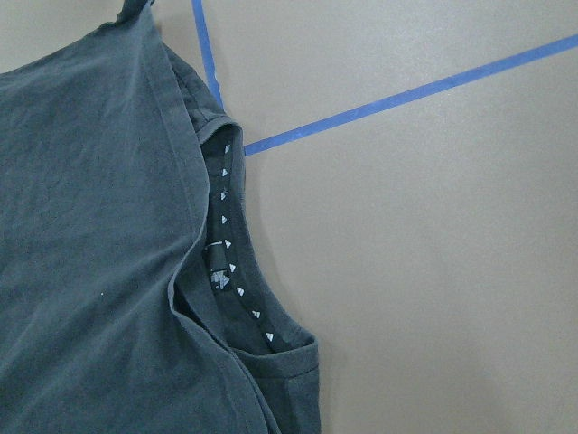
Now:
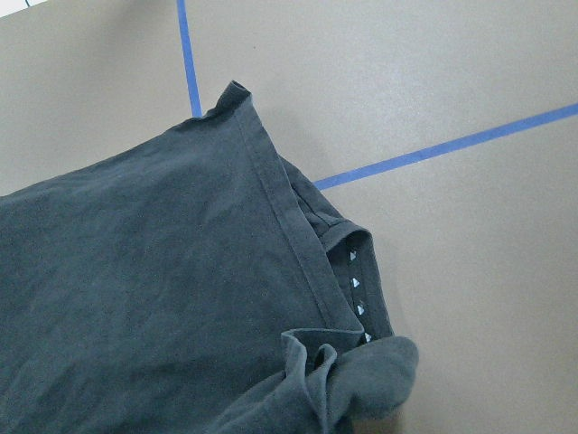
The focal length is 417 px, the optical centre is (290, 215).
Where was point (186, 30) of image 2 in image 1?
out of view
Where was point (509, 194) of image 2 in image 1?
[551, 121]
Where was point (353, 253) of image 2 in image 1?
moved
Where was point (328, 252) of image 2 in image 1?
moved
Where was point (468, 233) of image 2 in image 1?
[503, 164]
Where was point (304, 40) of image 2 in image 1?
out of view
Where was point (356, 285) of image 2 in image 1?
moved
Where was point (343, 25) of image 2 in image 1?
out of view
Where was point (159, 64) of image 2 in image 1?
out of view
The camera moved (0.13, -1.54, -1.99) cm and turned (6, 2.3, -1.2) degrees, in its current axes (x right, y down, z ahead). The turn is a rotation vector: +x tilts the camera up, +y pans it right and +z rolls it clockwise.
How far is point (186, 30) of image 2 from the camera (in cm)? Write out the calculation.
In image 1: out of view, so can't triangulate
Depth by eye ≈ 48.0 cm
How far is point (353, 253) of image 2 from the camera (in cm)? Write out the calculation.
In image 1: it moved, so can't triangulate
Depth by eye ≈ 31.5 cm
